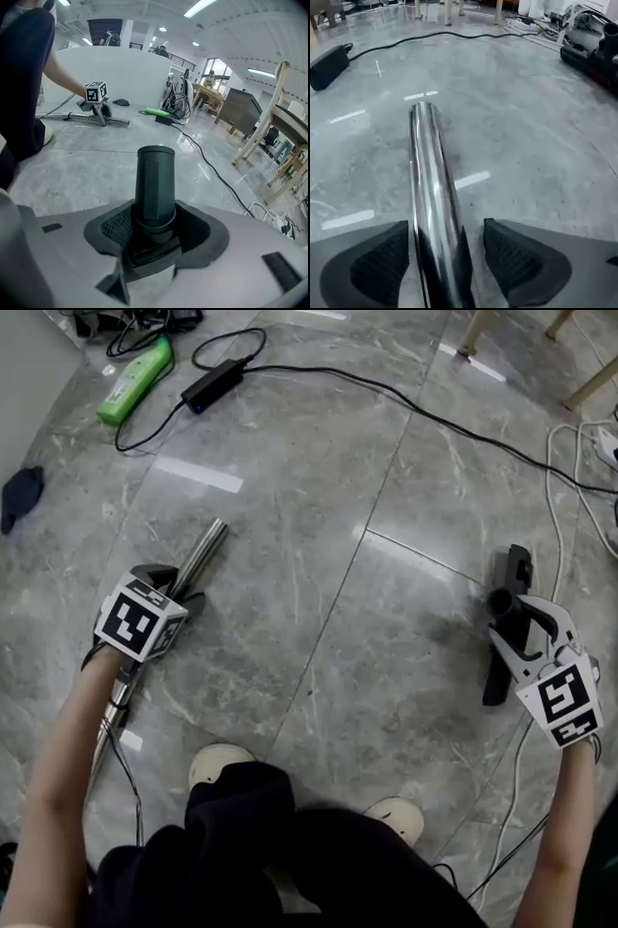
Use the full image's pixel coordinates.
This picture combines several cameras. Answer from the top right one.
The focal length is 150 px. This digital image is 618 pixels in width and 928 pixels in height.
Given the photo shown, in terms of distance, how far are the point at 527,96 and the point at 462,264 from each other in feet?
0.81

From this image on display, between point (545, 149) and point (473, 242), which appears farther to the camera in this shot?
point (545, 149)

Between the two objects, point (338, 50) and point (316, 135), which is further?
point (338, 50)

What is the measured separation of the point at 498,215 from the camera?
12.3 centimetres

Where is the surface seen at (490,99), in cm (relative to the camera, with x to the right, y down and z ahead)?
(4.1, -8.1, 21.5)

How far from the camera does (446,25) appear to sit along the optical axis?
535 millimetres

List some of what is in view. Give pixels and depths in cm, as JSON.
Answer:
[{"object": "vacuum wand", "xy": [428, 181], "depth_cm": 9.3}]

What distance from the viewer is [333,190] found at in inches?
4.49

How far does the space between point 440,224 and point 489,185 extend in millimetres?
70

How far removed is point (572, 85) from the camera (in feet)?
0.95

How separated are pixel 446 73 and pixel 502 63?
0.14m

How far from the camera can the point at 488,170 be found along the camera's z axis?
14.8 centimetres

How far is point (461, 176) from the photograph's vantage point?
140 millimetres

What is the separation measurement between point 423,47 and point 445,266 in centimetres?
43.4

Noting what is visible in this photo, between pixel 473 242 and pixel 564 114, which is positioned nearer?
pixel 473 242

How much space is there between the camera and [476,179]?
140 millimetres

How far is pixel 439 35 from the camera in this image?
0.40 meters

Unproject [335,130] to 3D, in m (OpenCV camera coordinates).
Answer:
(-0.168, -0.031, 0.155)
